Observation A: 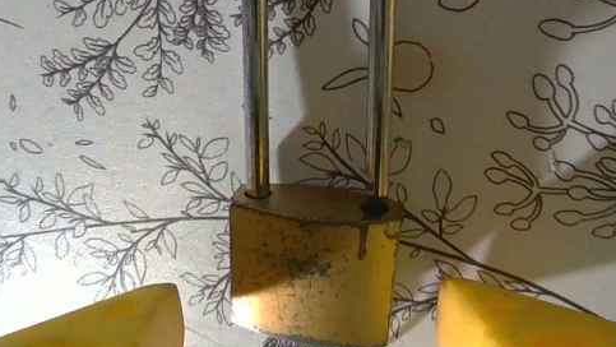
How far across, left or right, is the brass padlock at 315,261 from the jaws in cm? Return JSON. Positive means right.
{"right_cm": 0.1}
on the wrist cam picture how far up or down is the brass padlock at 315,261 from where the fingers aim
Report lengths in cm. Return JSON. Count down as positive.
{"down_cm": -1.4}
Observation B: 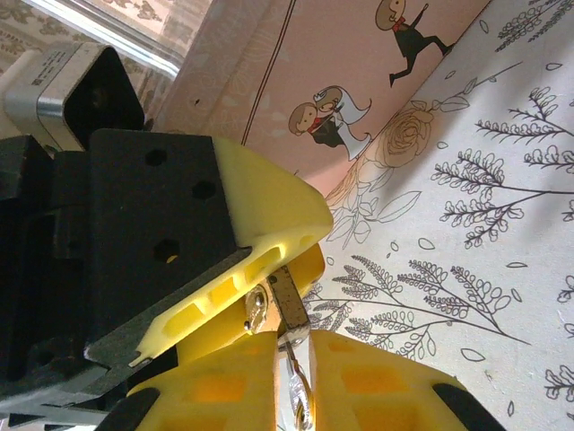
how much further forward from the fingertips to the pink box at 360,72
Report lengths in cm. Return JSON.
{"answer_cm": 7.7}
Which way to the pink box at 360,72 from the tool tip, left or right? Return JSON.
{"answer": "right"}
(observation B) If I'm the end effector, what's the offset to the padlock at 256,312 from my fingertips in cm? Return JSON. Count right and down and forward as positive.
{"right_cm": -1.1, "down_cm": -0.1, "forward_cm": 1.4}
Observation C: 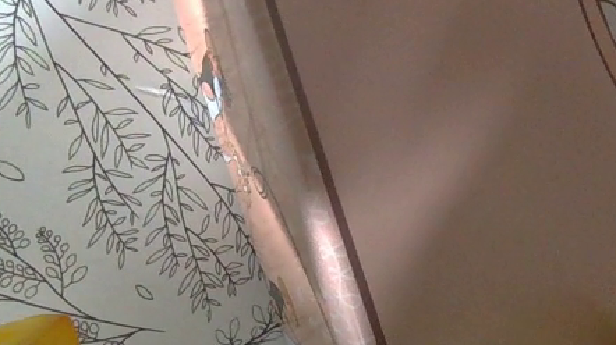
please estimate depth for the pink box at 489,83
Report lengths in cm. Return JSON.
{"answer_cm": 9.1}
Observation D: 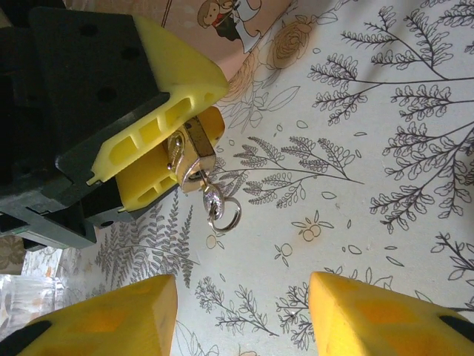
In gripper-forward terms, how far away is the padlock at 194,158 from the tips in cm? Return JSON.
{"answer_cm": 3.5}
